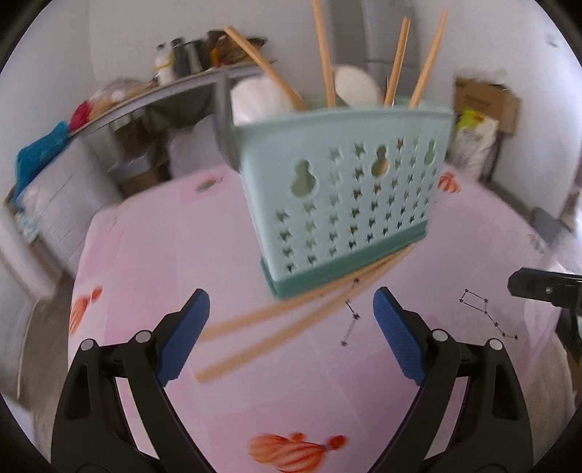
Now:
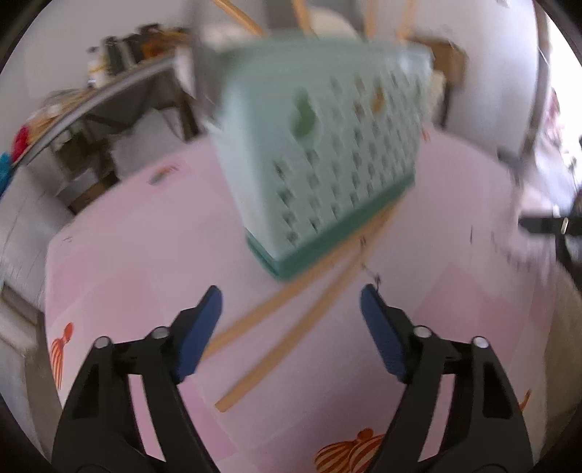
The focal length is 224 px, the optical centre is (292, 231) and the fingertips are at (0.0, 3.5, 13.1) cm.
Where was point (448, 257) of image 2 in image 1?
[432, 309]
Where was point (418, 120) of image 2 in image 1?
[432, 178]
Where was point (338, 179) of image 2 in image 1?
[336, 228]
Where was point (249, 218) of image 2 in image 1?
[260, 244]
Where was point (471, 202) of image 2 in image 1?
[476, 263]
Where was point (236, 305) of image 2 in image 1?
[235, 309]
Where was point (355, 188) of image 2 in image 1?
[354, 236]
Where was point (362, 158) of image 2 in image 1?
[361, 212]
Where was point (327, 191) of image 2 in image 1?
[324, 236]
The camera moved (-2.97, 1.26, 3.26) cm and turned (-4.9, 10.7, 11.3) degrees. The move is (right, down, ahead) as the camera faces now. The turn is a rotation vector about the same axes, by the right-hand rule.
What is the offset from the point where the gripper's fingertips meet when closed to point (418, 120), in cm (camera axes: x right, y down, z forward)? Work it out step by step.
Match in image 1: (432, 178)
Lens distortion: too large to triangulate
Depth ~ 16.1 cm
Right of the camera ~ 11.4 cm
Down from the camera ~ -10.1 cm
Offset = (right, down, depth) - fingertips = (11.4, -10.1, 16.1) - (0.0, 3.5, 13.1) = (11.4, -13.6, 3.0) cm
Between the fingers? no
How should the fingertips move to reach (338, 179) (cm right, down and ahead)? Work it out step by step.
Match in image 1: (336, 228)
Lens distortion: small
Without the rotation = (336, 228) rotated by (4.9, -10.7, -11.3) degrees = (291, 205)
Parallax in x = 291 - 338 = -47 px
Pixels from centre = 291 - 292 = -1 px
Depth = (focal length * move right - pixels from centre * move ahead) / parallax = (224 * (-2.97) - (-1) * 3.26) / (-47) = (-665.28 - (-3.26)) / (-47) = -662.02 / (-47) = 14.1 cm
Right of the camera ~ 3.0 cm
Down from the camera ~ -3.4 cm
Offset = (right, down, depth) - fingertips = (3.0, -3.4, 14.1) - (0.0, 3.5, 13.1) = (3.0, -6.9, 1.0) cm
Between the fingers? no
